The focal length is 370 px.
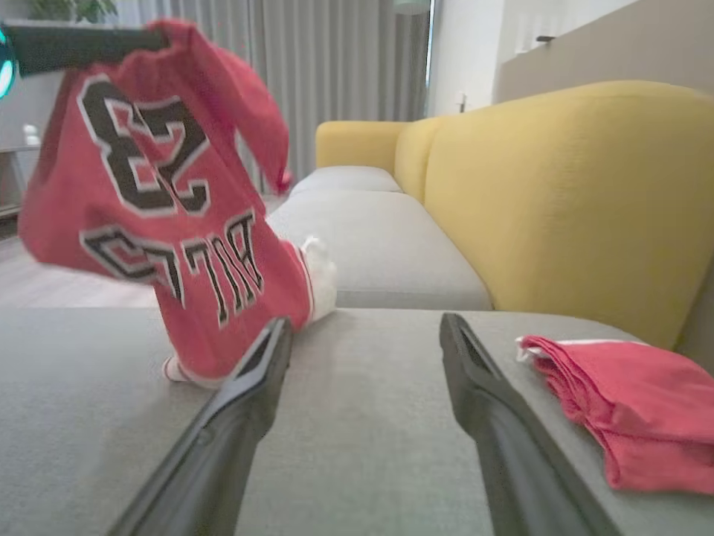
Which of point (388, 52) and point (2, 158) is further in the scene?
point (388, 52)

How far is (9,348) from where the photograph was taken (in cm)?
37.6

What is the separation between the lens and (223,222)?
1.029 feet

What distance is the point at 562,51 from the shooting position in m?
1.165

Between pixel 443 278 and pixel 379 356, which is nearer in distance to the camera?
pixel 379 356

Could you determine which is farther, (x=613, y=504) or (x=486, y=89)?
(x=486, y=89)

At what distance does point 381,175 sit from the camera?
230.1 centimetres

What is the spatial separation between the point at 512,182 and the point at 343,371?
1.696 feet

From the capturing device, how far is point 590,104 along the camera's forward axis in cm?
54.7

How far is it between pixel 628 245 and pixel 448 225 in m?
0.597

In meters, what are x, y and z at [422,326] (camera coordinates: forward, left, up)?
(0.459, -0.082, -0.074)

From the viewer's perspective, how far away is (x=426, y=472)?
23.8 centimetres

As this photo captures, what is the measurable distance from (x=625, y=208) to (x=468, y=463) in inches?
19.52

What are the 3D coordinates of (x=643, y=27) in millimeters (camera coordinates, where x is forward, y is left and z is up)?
(809, -631, 531)

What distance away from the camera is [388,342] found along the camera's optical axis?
410 mm

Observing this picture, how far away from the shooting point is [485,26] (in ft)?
6.102

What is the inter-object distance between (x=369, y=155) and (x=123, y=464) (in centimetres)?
277.2

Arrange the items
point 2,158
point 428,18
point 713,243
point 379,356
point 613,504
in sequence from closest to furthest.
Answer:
point 613,504, point 379,356, point 713,243, point 2,158, point 428,18

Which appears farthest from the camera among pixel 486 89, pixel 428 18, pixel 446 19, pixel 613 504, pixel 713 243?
pixel 428 18

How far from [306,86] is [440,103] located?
1.322m

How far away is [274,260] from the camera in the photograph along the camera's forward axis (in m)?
0.353

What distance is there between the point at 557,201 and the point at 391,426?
0.467 m

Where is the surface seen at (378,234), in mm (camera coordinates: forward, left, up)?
(889, -51, 80)
